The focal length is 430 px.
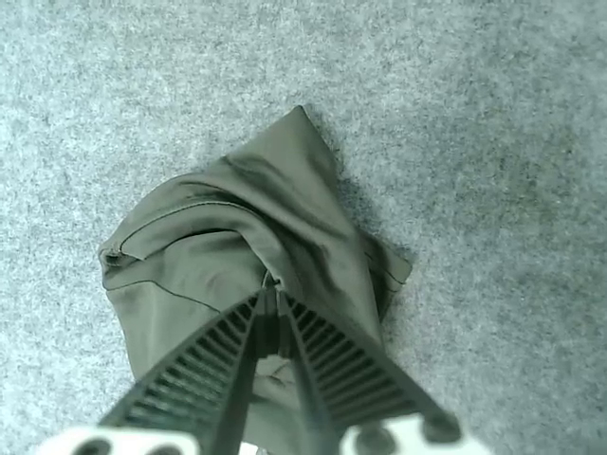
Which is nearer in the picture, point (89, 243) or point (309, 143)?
point (309, 143)

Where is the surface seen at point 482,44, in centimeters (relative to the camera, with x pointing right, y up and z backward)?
(10.4, 10.6, -24.8)

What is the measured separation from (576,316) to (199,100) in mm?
256

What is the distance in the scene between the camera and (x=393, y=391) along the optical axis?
0.284ft

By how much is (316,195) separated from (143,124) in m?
0.129

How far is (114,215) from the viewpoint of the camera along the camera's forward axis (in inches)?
11.00

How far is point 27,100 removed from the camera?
11.31 inches

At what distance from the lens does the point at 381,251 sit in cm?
24.5

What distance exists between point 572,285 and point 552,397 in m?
0.064

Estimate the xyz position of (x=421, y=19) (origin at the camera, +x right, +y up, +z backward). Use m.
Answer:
(0.071, 0.123, -0.252)

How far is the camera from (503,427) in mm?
245

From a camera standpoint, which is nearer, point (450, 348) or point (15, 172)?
point (450, 348)

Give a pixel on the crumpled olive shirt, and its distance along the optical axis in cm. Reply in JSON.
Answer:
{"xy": [238, 232], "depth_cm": 22.9}

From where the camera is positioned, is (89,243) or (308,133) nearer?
(308,133)

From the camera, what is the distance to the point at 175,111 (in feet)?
0.895

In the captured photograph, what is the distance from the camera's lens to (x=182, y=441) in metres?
0.074

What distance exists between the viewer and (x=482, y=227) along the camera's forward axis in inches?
9.73
